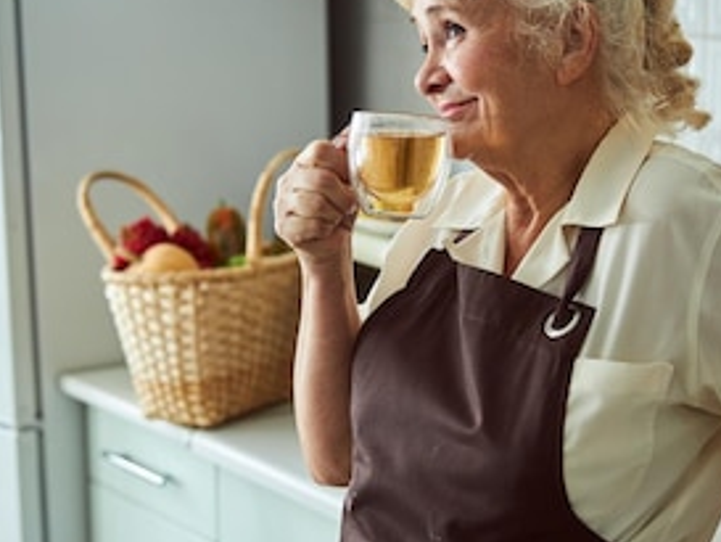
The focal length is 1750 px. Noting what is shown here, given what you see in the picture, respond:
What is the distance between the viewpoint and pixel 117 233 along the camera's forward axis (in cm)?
284

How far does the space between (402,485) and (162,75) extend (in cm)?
138

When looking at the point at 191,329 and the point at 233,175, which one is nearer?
the point at 191,329

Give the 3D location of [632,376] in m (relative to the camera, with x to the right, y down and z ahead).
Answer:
(0.24, 0.09, 1.52)

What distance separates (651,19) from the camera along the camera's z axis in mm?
1614

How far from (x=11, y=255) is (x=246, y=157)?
450mm

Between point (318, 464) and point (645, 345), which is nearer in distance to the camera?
point (645, 345)

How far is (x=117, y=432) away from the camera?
2.76 metres

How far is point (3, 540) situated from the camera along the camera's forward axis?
9.44 feet

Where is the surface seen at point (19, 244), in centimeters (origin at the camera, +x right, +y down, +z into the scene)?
(-53, -4, 276)

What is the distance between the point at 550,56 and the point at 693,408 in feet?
1.11

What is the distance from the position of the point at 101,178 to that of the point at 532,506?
1.24 meters

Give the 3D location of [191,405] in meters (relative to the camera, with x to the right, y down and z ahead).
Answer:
(-0.24, 0.19, 2.52)

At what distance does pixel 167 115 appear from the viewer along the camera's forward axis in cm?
287

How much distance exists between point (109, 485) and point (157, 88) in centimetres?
64

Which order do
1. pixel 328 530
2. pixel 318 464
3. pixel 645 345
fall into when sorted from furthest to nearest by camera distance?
1. pixel 328 530
2. pixel 318 464
3. pixel 645 345

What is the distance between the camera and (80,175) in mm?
2799

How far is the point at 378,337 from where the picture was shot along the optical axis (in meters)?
1.73

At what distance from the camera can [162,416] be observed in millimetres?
2579

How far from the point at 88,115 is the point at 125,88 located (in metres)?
0.08

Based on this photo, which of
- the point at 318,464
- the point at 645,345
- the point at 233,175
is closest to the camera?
the point at 645,345

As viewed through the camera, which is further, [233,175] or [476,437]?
[233,175]

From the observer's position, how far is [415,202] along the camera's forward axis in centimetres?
160
